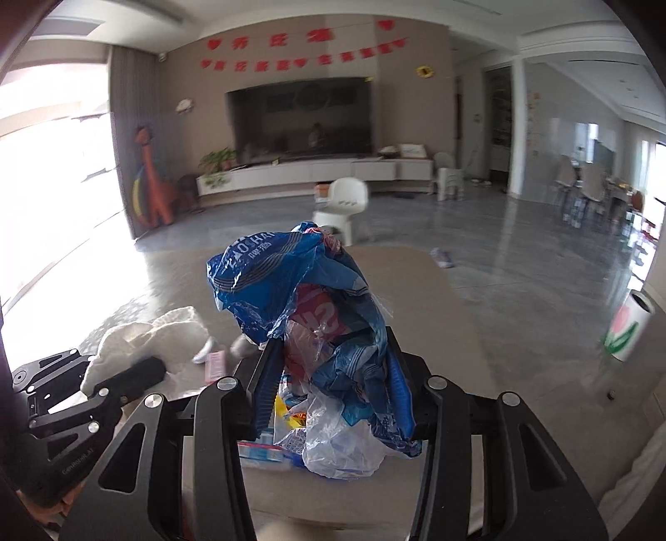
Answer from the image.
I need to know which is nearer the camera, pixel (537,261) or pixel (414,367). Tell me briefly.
Weighing pixel (537,261) against pixel (414,367) for camera distance, the nearer is pixel (414,367).

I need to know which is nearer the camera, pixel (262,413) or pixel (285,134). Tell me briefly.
Weighing pixel (262,413) against pixel (285,134) for camera distance, the nearer is pixel (262,413).

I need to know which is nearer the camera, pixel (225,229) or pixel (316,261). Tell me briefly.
Weighing pixel (225,229) against pixel (316,261) for camera distance, the nearer is pixel (316,261).

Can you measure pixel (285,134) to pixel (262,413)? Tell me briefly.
The 3D distance between pixel (285,134) and pixel (262,413) comes to 284 centimeters.

